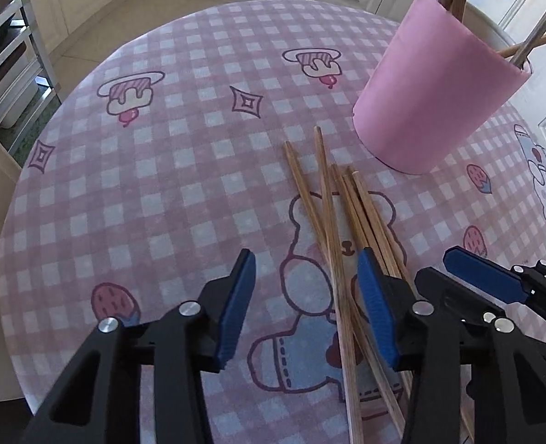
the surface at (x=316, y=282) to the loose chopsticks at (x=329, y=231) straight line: 0.030m
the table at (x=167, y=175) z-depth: 0.152m
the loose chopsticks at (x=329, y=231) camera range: 0.154m
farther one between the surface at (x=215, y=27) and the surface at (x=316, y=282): The surface at (x=215, y=27)
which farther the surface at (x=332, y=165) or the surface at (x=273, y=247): The surface at (x=332, y=165)
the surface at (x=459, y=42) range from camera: 0.086m
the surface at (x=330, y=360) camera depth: 0.130m
